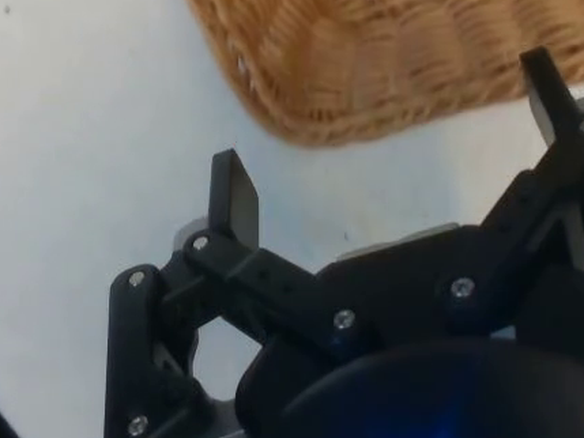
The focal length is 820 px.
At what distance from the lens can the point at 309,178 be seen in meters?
0.438

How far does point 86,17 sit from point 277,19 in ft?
0.353

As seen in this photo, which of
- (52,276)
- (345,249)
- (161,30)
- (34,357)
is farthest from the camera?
(34,357)

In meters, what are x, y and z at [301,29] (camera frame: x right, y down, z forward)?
(0.004, -0.082, 0.357)

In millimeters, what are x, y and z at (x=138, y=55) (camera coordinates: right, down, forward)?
(-75, -80, 408)

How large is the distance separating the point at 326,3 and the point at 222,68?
63 millimetres

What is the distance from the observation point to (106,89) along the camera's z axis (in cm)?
42.2

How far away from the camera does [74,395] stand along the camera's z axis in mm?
575

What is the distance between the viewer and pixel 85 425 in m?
0.595

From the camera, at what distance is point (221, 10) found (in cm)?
31.6

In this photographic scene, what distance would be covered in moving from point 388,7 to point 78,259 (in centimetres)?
24.7

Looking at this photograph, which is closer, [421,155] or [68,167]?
[421,155]

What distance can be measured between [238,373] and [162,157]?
0.552ft

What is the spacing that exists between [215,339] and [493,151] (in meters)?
0.214

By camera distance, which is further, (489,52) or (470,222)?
(470,222)

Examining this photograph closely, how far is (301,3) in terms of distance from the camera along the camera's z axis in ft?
1.171

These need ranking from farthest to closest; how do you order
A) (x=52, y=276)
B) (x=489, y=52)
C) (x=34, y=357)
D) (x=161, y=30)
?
(x=34, y=357) → (x=52, y=276) → (x=161, y=30) → (x=489, y=52)

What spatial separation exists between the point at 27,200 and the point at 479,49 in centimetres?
27.3

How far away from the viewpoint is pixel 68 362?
0.554m

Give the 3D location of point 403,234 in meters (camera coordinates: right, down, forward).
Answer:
(0.061, 0.009, 0.452)

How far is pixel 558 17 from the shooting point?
1.068 feet

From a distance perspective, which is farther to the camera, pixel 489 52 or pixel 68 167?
pixel 68 167

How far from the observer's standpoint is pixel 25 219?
0.483m
